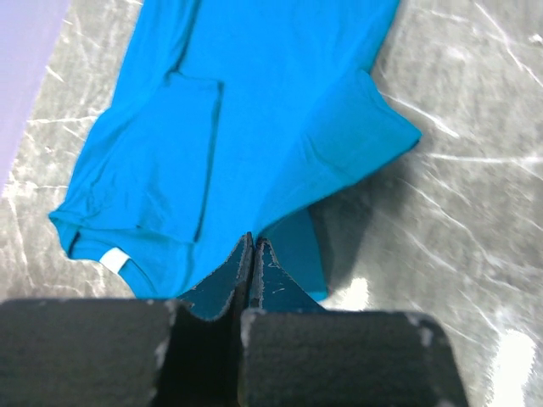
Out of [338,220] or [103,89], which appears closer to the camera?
[338,220]

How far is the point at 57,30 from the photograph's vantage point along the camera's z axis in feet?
1.737

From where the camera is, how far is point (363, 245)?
10.24 inches

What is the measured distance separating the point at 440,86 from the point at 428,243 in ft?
0.403

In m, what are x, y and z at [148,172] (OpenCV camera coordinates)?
(-0.136, -0.037, 0.368)

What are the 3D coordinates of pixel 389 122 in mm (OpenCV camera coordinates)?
(92, -64, 255)

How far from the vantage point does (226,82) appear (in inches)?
13.75

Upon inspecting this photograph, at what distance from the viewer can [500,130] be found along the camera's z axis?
0.762ft

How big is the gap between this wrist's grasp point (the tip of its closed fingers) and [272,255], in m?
0.031

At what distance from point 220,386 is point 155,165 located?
0.334 metres

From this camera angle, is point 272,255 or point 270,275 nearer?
point 270,275

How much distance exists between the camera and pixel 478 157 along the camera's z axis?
0.235m

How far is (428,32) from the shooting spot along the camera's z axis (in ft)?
0.876

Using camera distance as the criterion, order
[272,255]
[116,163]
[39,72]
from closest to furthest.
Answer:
[272,255] → [116,163] → [39,72]

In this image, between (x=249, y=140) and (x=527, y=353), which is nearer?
(x=527, y=353)

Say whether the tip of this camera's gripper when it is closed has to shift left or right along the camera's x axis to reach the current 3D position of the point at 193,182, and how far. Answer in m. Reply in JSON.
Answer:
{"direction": "left", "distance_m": 0.072}

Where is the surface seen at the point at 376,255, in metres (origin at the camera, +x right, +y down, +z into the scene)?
(0.081, 0.038, 0.255)

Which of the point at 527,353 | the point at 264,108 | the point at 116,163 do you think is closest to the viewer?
the point at 527,353

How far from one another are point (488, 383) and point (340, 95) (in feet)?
0.763

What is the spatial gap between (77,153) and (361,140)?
1.266ft

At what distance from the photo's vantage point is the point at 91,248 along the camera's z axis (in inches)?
15.42

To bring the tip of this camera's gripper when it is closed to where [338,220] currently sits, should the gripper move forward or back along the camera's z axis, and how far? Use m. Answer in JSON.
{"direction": "forward", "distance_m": 0.123}

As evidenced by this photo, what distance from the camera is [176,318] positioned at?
38 mm

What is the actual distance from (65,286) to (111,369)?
45.8cm

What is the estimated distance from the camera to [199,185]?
0.336 metres

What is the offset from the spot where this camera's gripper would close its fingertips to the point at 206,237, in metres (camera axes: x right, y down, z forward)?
(-0.056, 0.014, 0.174)

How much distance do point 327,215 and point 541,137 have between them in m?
0.156
